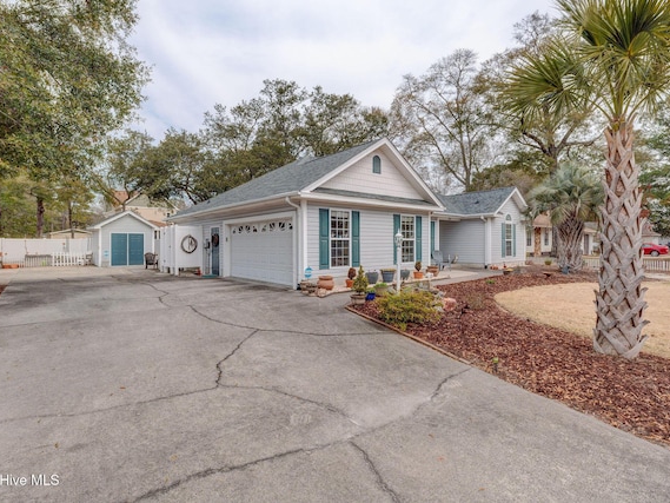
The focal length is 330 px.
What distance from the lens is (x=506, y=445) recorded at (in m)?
2.68

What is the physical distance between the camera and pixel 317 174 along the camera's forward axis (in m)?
10.7

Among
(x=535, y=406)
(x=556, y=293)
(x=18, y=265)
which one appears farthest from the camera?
(x=18, y=265)

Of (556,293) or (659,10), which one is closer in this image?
(659,10)

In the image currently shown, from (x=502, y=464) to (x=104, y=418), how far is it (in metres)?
3.31

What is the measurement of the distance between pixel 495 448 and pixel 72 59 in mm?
11331

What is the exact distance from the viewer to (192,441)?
262 cm

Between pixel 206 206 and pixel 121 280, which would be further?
pixel 206 206

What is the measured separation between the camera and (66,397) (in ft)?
10.9

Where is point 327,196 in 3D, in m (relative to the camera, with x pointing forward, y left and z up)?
(10.02, 0.22, 1.66)

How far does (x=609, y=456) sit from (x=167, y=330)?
5.95 meters

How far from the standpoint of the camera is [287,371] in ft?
13.4

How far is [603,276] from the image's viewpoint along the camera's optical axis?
4690 mm

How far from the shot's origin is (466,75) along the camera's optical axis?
27445mm

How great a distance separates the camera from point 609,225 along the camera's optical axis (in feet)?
15.1

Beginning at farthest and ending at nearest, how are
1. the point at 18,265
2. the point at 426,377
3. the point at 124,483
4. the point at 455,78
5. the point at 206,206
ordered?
the point at 455,78 > the point at 18,265 > the point at 206,206 > the point at 426,377 > the point at 124,483

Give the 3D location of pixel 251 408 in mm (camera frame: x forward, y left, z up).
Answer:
(3181, 806, -1504)

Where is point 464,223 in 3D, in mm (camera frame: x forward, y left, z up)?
(18713, -7204, 1573)

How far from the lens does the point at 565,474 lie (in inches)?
92.5

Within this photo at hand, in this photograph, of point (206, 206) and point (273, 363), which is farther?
point (206, 206)

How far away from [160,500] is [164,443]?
646 millimetres

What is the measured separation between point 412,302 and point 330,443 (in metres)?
3.83

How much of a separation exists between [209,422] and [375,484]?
1.55m
